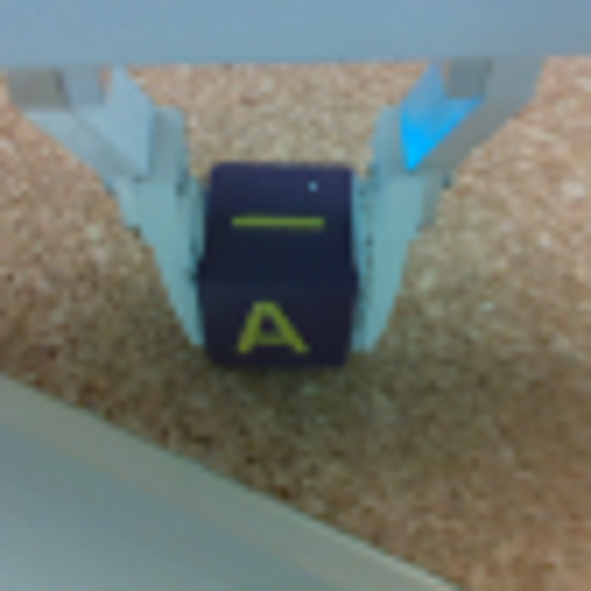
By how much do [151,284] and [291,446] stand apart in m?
0.058

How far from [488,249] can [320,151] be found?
59 millimetres

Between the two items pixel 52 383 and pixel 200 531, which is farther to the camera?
pixel 200 531

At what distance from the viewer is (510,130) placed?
0.793ft

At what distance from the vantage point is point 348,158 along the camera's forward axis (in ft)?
0.749

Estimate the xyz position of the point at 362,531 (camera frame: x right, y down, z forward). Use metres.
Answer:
(0.014, 0.054, 0.172)

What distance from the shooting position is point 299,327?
0.579 ft

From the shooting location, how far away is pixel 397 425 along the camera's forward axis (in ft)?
0.609

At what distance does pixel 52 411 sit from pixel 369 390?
8.0cm

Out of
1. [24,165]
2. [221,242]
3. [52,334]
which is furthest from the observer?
[24,165]

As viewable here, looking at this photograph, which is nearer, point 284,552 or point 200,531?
point 284,552

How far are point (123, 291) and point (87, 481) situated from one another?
0.343 feet

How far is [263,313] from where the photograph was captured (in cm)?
17.1

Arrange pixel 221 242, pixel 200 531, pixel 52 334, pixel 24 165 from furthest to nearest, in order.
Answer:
1. pixel 200 531
2. pixel 24 165
3. pixel 52 334
4. pixel 221 242

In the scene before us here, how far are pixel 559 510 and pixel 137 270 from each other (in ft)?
0.404

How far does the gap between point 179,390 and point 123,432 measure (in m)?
0.017

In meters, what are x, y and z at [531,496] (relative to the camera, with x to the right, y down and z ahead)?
(0.055, 0.048, 0.180)

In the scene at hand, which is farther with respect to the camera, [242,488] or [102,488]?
[102,488]

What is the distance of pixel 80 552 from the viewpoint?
26.1 cm

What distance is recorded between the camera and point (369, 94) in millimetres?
243

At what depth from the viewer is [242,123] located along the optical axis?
0.232 m

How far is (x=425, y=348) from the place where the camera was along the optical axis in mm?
198

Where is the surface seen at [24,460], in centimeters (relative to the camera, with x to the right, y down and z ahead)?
(-10.1, 6.0, 27.1)
